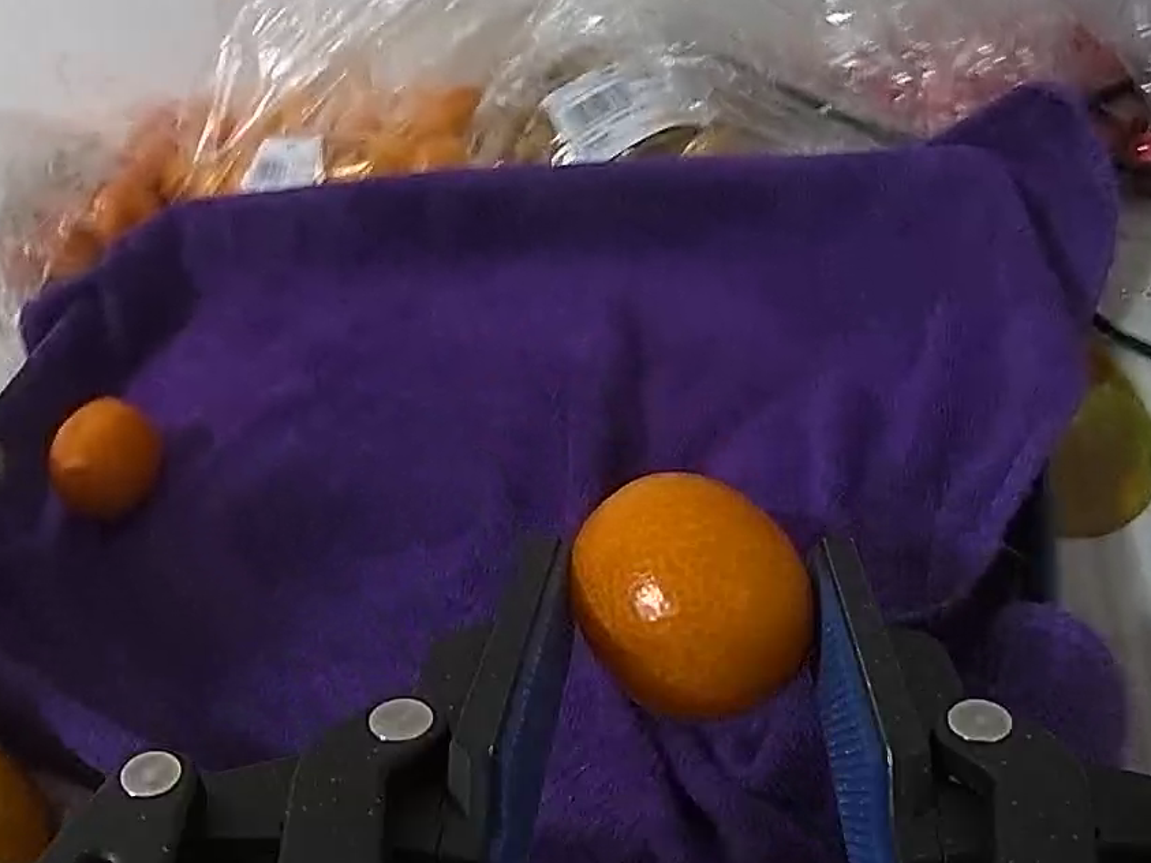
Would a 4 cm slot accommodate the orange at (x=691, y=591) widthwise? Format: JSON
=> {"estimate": true}
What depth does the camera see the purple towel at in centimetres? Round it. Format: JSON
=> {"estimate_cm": 25}
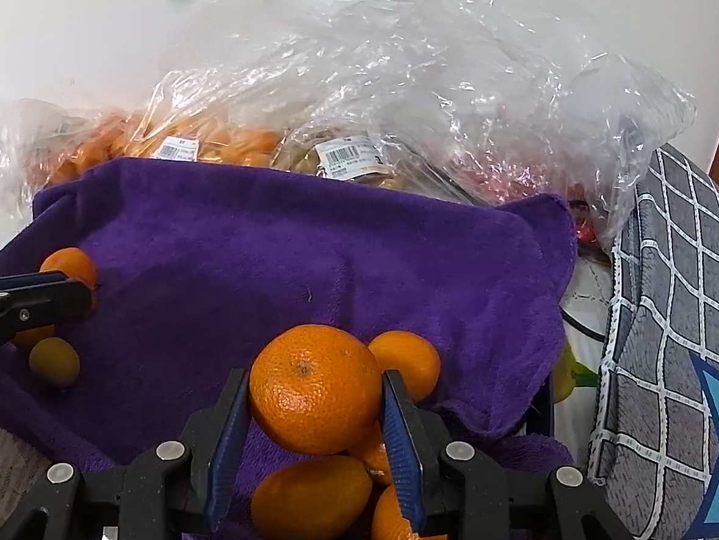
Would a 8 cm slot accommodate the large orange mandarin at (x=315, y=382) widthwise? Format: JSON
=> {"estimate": true}
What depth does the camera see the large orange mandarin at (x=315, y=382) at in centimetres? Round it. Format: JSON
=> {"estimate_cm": 10}
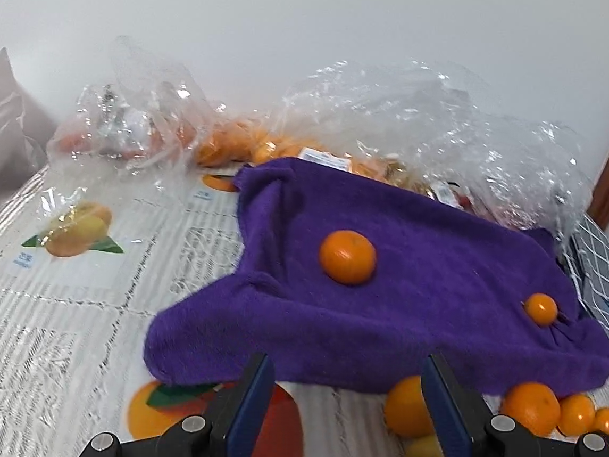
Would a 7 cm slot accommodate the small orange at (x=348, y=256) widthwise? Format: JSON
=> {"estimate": true}
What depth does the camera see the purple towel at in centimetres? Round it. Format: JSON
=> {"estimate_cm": 29}
